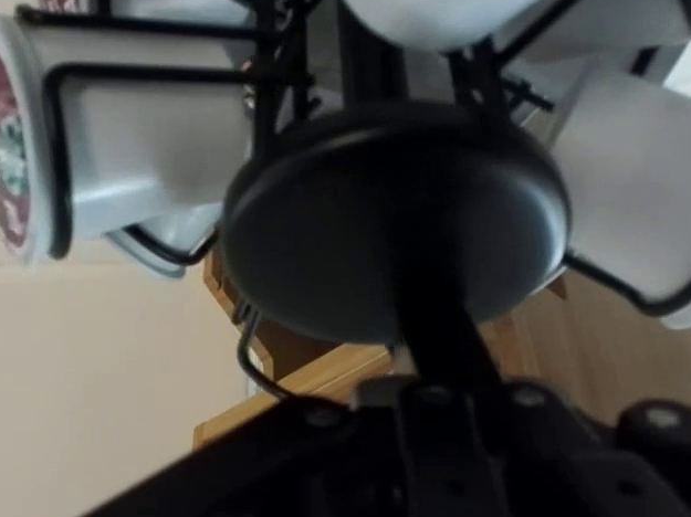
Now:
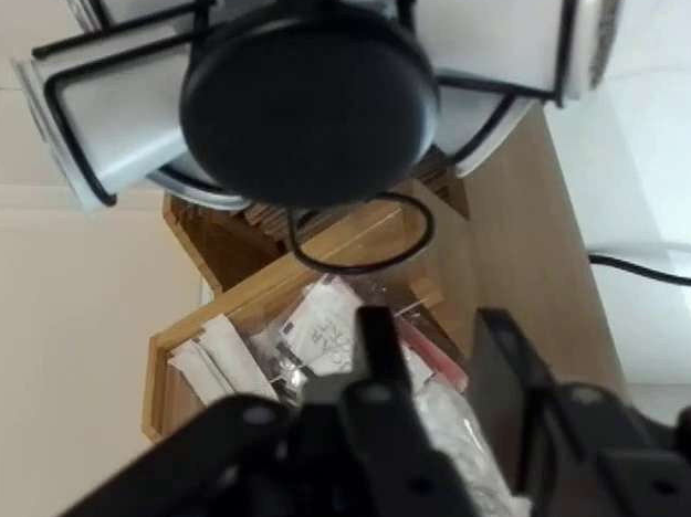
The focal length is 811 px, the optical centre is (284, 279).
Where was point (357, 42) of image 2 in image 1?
[467, 146]
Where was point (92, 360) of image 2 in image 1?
[132, 434]
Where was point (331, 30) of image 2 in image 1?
[431, 133]
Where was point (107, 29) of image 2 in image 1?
moved
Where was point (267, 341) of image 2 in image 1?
hidden
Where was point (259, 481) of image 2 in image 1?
on the gripper
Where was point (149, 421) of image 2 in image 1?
out of view
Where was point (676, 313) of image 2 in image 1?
out of view
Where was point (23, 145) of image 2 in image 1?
hidden
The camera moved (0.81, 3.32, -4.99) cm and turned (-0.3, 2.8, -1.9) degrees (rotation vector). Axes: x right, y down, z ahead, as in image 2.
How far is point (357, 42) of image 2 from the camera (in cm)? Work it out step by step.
Match in image 1: (467, 146)
Lens distortion: small
With the camera's turn undone = (467, 146) rotated by (0.3, -2.8, 1.9) degrees = (430, 148)
Parallax in y = 148 − 42 = 106 px
Pixels from centre = 148 − 279 = -131 px
Depth = (focal length × move down − pixels from centre × move ahead) / parallax = (811 × 3.32 − (-131) × (-4.99)) / 106 = (2692.52 − 653.69) / 106 = 2038.83 / 106 = 19.2 cm
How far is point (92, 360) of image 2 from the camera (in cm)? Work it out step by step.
Match in image 1: (132, 434)
Lens distortion: small
With the camera's turn undone = (132, 434) rotated by (0.3, -2.8, 1.9) degrees = (86, 425)
Parallax in y = 425 − 360 = 65 px
Pixels from centre = 425 − 279 = 146 px
Depth = (focal length × move down − pixels from centre × move ahead) / parallax = (811 × 3.32 − 146 × (-4.99)) / 65 = (2692.52 − (-728.54)) / 65 = 3421.06 / 65 = 52.6 cm
